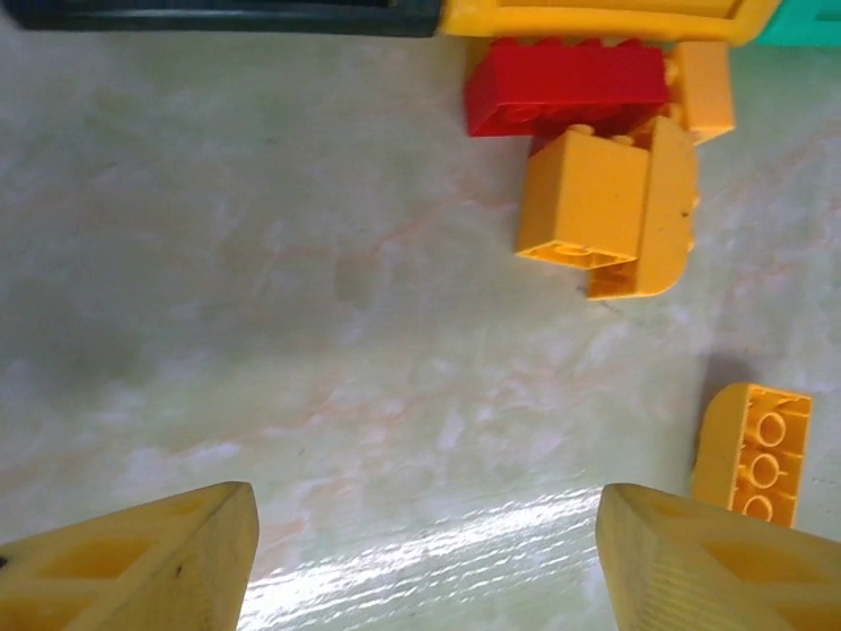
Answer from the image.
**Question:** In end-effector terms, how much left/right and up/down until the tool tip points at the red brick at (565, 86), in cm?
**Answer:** Right 4.5 cm, then up 5.6 cm.

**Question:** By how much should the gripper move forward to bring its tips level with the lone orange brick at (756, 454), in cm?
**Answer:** 8.2 cm.

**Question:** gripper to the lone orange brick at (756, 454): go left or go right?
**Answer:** Right.

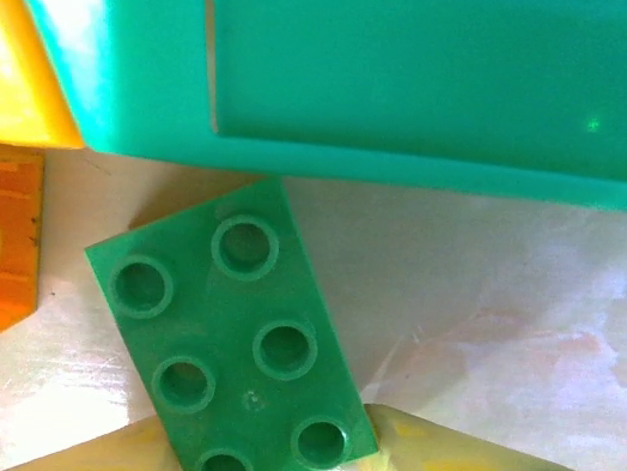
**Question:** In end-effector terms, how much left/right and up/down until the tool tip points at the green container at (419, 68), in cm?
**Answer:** Right 1.2 cm, then up 6.9 cm.

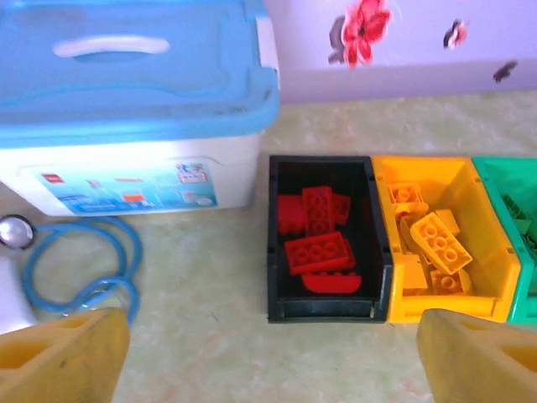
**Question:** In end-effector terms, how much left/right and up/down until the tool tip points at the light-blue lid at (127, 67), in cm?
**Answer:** Left 14.3 cm, then up 3.1 cm.

